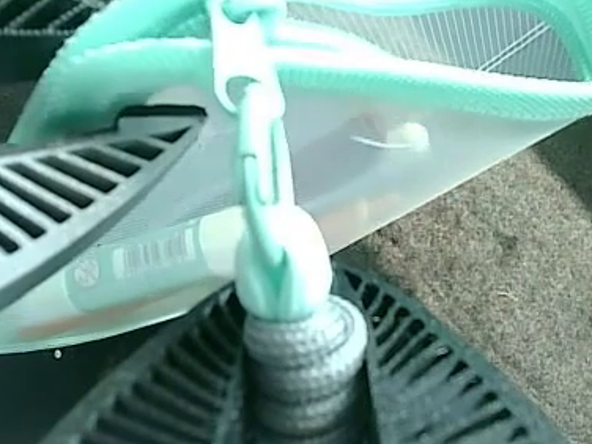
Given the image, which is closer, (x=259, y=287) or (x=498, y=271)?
(x=259, y=287)

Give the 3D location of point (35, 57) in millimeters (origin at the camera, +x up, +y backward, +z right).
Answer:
(32, -141, -51)

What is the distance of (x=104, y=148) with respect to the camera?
0.14 meters

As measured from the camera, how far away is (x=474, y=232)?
35.8 cm

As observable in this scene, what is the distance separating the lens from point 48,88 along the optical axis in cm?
13.5

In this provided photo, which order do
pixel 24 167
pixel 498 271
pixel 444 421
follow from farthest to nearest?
pixel 498 271 > pixel 24 167 > pixel 444 421

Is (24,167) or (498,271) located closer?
(24,167)

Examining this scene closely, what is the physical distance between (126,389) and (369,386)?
3.3 cm

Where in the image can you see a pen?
(145,254)

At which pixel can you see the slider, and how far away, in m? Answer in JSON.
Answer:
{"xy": [232, 41], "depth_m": 0.118}

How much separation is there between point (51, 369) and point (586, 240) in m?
0.26

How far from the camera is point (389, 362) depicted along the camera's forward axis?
10.4 cm

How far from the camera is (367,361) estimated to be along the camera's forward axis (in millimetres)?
105

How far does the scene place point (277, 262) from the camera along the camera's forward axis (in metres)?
0.10

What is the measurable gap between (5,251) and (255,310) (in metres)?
0.04

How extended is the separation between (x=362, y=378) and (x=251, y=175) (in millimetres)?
34

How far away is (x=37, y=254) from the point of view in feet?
0.39

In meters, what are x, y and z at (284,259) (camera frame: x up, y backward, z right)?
(-0.005, -0.105, -0.002)

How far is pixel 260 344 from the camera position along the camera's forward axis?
10.6 centimetres
